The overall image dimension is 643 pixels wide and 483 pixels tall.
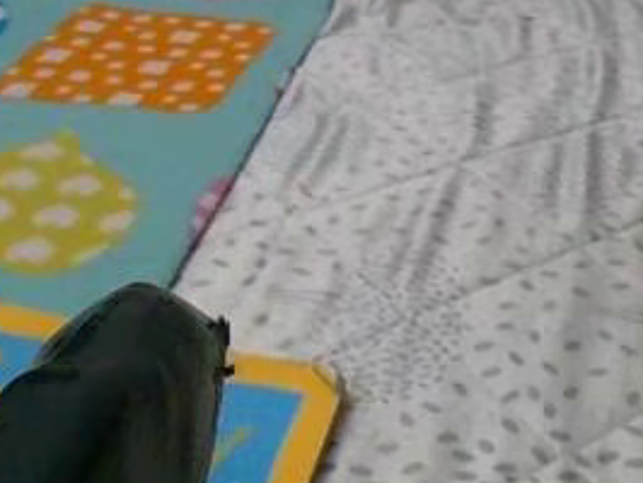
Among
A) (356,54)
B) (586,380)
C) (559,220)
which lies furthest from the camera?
(356,54)

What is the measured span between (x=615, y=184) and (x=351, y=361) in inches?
7.66

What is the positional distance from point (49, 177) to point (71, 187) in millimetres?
14

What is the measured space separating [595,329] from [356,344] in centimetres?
10.0

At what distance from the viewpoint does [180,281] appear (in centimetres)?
43.1

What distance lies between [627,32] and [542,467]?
0.42m

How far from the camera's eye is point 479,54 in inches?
25.03

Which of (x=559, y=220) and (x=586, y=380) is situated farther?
(x=559, y=220)

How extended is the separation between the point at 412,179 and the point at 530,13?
0.25 meters

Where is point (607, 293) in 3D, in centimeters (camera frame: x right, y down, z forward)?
(12.6, 2.3, 42.1)

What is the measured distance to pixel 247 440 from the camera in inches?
13.39

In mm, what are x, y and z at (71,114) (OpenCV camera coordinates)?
(-130, -66, 554)

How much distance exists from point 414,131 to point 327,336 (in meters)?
0.18

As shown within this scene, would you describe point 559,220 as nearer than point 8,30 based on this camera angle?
Yes

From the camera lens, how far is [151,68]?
1.988 ft

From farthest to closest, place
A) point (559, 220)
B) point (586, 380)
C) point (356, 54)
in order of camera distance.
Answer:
point (356, 54) → point (559, 220) → point (586, 380)

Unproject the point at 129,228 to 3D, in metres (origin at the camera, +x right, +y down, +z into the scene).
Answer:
(-0.084, -0.005, 0.460)

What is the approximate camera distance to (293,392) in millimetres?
360

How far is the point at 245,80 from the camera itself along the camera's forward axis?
59.2 cm

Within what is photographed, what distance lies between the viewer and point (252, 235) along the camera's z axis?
46.1cm

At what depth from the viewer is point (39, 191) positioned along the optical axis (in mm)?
487

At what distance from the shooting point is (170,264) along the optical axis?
436 mm
